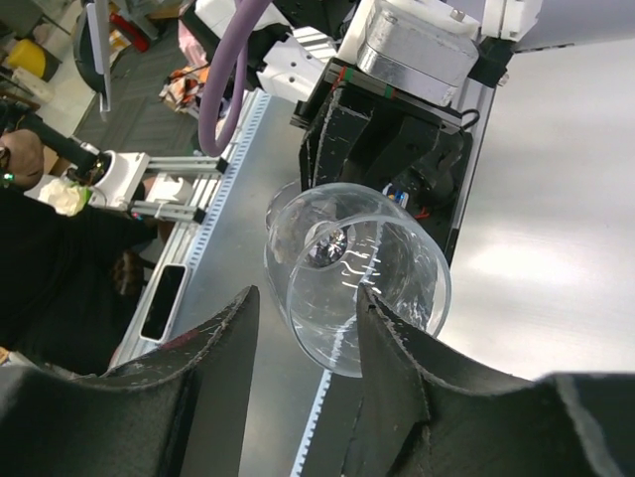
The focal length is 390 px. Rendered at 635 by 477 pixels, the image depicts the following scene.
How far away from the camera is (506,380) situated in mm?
66

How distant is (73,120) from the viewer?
352.5 centimetres

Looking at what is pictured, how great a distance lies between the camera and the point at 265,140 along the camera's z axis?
80.8cm

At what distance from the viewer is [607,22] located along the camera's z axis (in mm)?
546

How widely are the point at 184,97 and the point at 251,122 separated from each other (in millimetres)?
1788

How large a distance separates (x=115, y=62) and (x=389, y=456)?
452.0cm

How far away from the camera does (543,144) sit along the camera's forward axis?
51.2 cm

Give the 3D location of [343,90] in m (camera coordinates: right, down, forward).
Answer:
(0.013, -0.076, 0.197)

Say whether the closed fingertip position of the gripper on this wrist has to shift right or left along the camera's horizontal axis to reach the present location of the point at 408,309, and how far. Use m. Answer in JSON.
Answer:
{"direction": "right", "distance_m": 0.042}

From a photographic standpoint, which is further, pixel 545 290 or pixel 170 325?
pixel 170 325

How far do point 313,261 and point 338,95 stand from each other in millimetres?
87

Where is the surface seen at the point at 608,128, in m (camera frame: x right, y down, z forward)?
(0.362, -0.140, 0.477)

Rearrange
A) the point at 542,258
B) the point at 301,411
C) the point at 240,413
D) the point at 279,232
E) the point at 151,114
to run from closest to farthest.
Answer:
1. the point at 240,413
2. the point at 279,232
3. the point at 542,258
4. the point at 301,411
5. the point at 151,114

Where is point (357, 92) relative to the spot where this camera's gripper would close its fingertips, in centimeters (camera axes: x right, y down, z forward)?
(2.4, -9.6, 4.9)

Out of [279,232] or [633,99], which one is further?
[633,99]

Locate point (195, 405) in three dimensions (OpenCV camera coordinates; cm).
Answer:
(-2.1, 2.8, 6.6)

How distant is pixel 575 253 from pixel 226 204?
0.60m

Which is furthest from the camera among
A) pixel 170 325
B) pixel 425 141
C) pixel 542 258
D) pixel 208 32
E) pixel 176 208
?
pixel 176 208

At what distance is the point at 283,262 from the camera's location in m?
0.18

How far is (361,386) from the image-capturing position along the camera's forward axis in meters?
0.51

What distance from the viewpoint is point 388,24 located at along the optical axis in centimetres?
14.7

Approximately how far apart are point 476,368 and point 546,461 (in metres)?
0.04

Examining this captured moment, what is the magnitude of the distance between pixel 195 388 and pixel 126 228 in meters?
1.23

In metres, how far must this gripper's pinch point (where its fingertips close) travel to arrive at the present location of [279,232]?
0.04

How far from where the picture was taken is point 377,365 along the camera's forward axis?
0.335 feet

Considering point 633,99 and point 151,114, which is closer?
point 633,99

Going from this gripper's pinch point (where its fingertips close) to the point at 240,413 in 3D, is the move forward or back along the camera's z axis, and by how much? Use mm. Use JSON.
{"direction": "back", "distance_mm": 40}
